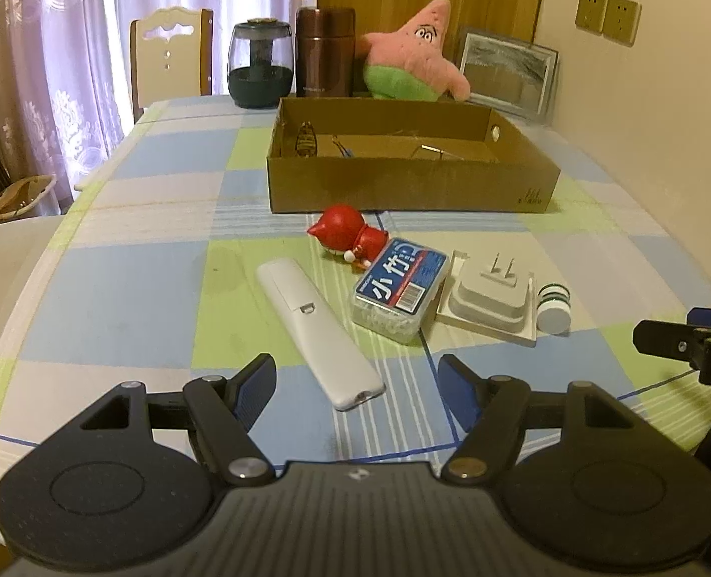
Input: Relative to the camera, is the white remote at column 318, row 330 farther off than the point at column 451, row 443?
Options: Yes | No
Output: Yes
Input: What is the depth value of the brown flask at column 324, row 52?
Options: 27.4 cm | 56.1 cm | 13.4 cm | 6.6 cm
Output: 56.1 cm
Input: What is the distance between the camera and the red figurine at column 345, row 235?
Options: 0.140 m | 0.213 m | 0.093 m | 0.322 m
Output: 0.322 m
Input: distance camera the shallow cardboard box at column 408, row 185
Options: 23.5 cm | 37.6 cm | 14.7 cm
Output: 37.6 cm
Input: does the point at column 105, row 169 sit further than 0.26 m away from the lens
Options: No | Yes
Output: Yes
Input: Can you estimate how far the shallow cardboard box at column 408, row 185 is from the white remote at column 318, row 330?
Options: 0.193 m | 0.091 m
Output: 0.193 m
